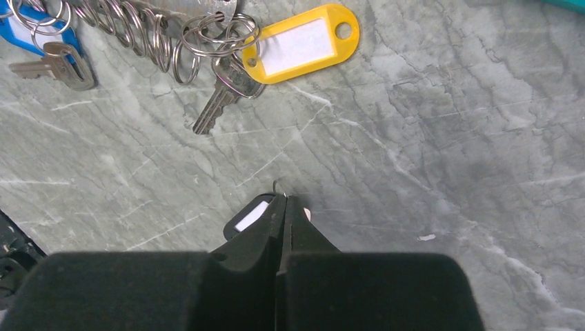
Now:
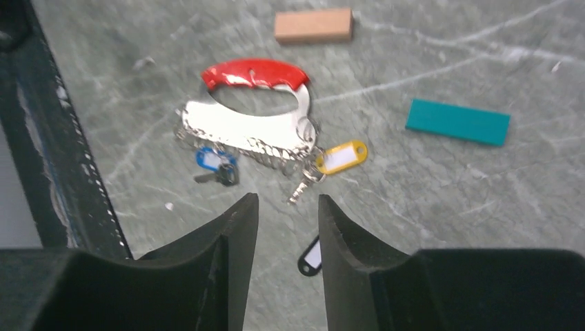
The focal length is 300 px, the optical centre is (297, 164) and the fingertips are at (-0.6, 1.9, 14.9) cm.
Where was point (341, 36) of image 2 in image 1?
out of view
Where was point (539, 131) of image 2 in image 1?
out of view
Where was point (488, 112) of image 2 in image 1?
out of view
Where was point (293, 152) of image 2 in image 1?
[191, 27]
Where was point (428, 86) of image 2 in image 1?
out of view
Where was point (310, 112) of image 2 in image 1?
out of view
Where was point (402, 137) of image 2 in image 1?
[453, 3]
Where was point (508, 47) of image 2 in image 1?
out of view
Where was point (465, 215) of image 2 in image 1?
[533, 187]
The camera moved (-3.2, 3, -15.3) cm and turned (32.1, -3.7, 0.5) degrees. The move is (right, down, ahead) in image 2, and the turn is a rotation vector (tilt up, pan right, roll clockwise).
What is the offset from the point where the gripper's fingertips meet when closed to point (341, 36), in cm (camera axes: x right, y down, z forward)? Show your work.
Match in image 1: out of view, so can't triangulate
Estimated depth ≈ 28.2 cm
Right of the camera = (x − centre x) × depth / focal length = (341 − 297) × 28.2 / 300 = 4.1 cm
Down from the camera = (y − centre y) × depth / focal length = (36 − 164) × 28.2 / 300 = -12.0 cm
Offset = (right, down, depth) − fingertips = (4.1, -12.0, 28.2) − (-0.6, 1.9, 14.9) = (4.7, -13.9, 13.3) cm
Between the fingers? no
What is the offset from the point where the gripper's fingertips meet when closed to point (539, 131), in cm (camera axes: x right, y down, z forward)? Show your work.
Match in image 1: out of view, so can't triangulate
Estimated depth ≈ 23.8 cm
Right of the camera ≈ 19.4 cm
Down from the camera ≈ -2.6 cm
Offset = (right, down, depth) − fingertips = (19.4, -2.6, 23.8) − (-0.6, 1.9, 14.9) = (20.0, -4.5, 8.9) cm
Between the fingers? no
